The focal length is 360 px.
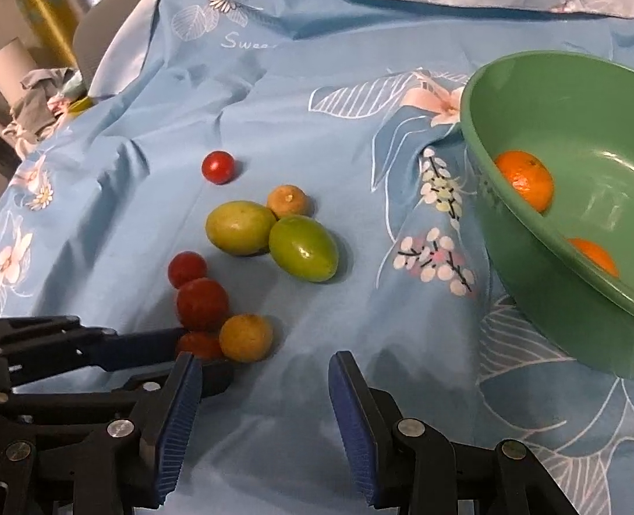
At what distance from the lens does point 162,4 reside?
444 millimetres

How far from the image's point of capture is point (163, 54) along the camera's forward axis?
0.48 meters

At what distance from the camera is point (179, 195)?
284 millimetres

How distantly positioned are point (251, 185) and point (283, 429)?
7.52 inches

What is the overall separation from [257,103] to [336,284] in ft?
0.62

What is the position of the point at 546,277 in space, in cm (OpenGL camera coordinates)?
(8.5, -0.6, -11.2)

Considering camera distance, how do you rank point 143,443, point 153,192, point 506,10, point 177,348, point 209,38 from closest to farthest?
point 143,443 < point 177,348 < point 153,192 < point 506,10 < point 209,38

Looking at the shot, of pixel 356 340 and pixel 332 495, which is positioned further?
pixel 356 340

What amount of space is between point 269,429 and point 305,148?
215 mm

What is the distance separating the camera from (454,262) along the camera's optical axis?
149 mm

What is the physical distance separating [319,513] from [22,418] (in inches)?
4.45

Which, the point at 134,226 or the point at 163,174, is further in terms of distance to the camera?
the point at 163,174

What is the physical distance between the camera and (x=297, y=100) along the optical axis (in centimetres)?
28.3

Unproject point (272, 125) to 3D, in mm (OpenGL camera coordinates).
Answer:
(-35, 112, -288)

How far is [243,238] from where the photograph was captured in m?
0.21

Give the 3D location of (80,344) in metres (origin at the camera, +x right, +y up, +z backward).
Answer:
(-0.111, -0.042, -0.140)

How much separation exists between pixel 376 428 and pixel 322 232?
0.12 metres

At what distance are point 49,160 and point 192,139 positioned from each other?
0.26 meters

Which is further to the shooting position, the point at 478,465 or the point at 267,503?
the point at 267,503

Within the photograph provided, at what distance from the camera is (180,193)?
0.29m

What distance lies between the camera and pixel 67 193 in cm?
31.3

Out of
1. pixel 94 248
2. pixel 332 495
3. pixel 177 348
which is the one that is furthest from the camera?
pixel 94 248

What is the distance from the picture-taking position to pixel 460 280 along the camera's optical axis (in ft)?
0.47
